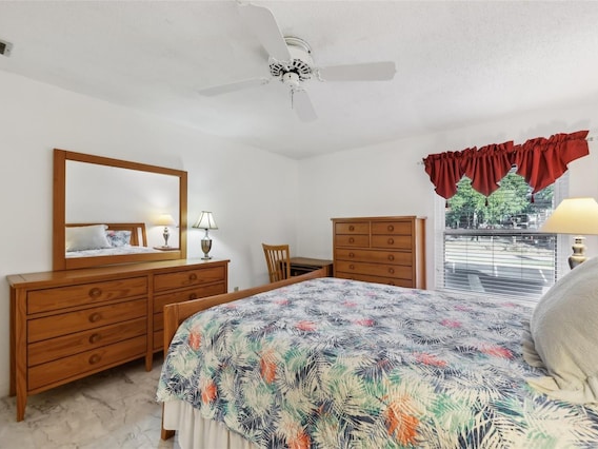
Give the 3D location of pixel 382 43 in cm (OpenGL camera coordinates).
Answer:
(50, 107, -166)

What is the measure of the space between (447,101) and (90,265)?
338cm

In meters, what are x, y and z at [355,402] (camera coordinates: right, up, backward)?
(0.19, -0.58, -0.92)

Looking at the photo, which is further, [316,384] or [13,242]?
[13,242]

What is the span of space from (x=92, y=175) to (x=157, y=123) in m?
0.81

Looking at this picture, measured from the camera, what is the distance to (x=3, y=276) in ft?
6.96

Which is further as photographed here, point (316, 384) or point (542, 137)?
point (542, 137)

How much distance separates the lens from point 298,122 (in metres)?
2.98

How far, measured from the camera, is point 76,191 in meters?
2.44

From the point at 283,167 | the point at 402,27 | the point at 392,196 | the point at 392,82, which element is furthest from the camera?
the point at 283,167

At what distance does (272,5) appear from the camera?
1.40m

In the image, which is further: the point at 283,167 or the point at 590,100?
the point at 283,167

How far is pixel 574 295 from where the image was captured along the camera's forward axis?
0.86 metres

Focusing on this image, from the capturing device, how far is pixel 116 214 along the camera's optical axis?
2.69m

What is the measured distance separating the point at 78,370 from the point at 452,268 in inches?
141

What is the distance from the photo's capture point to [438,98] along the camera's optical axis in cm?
237

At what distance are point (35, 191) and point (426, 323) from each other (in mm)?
2879

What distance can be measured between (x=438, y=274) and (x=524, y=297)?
834mm

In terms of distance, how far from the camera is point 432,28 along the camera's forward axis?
153 centimetres

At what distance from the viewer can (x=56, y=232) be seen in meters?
2.33

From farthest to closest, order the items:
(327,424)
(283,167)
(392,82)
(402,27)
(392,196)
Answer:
(283,167) > (392,196) > (392,82) > (402,27) > (327,424)

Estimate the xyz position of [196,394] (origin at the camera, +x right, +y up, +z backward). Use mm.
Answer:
(-483, -805, -1367)

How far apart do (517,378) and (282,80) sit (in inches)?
71.9
